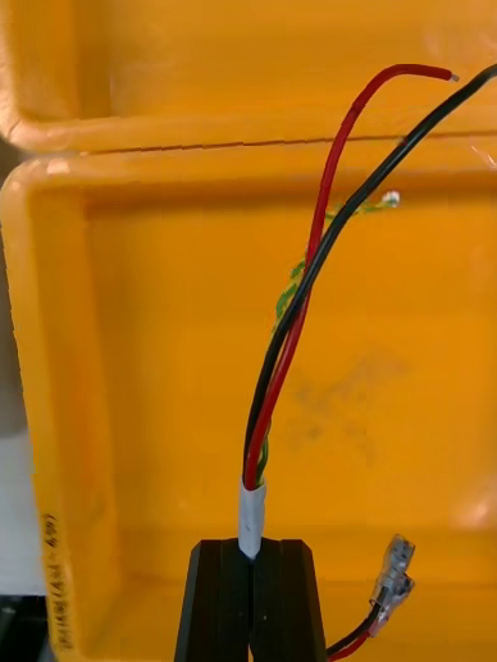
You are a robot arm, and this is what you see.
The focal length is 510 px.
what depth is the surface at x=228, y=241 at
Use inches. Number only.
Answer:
12.3
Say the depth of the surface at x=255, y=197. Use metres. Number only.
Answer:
0.304
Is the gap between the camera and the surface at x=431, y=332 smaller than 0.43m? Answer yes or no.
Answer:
yes
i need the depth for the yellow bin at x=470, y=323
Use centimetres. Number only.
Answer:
31.1
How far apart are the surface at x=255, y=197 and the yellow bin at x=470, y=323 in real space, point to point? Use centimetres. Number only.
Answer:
15.4
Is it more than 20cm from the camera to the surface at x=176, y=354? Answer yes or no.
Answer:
yes
